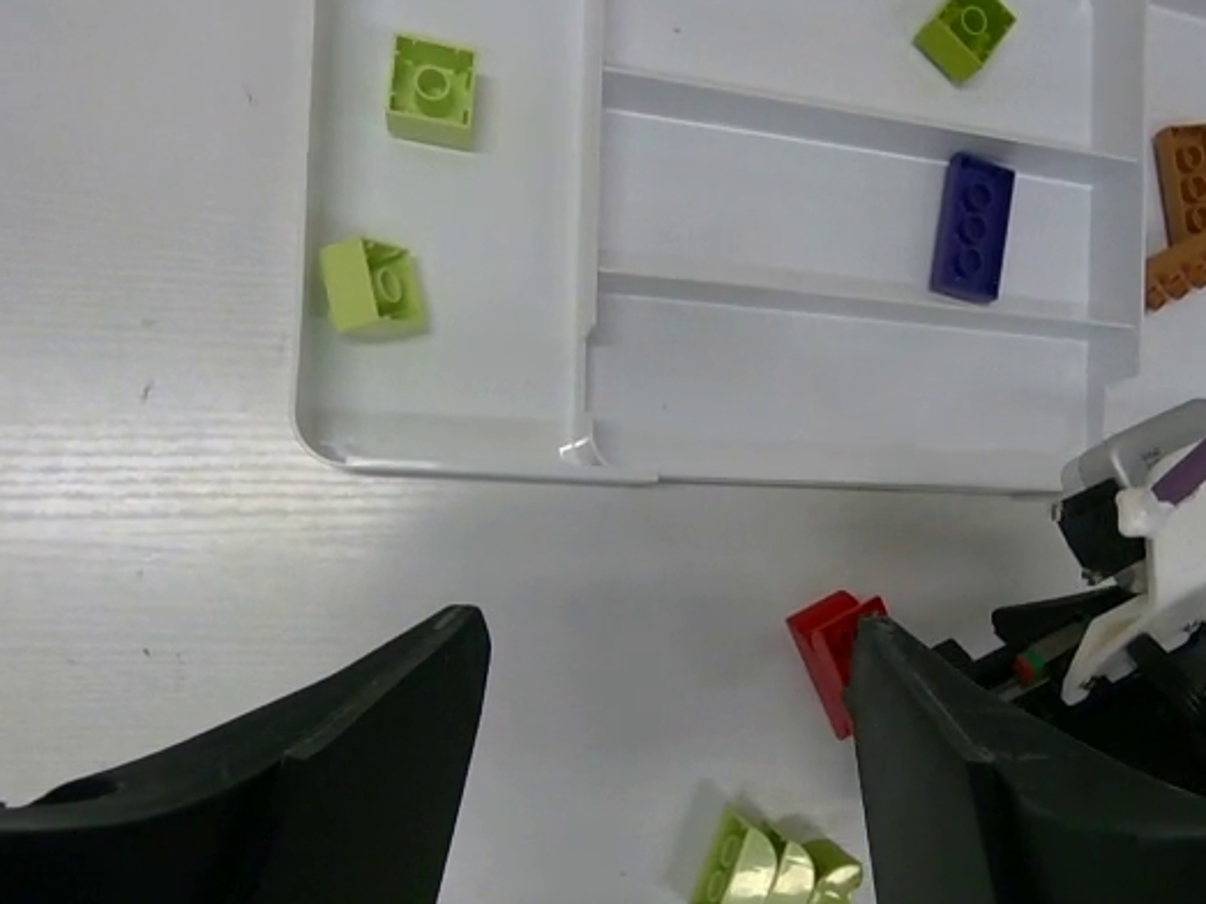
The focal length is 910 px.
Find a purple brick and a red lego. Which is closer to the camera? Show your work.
Purple brick: at (978, 185), depth ≈ 42.6 cm
Red lego: at (824, 630), depth ≈ 38.3 cm
Comparison: 38.3 < 42.6
Closer to the camera: red lego
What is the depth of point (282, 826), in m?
0.079
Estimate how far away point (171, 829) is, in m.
0.062
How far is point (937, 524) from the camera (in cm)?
43.6
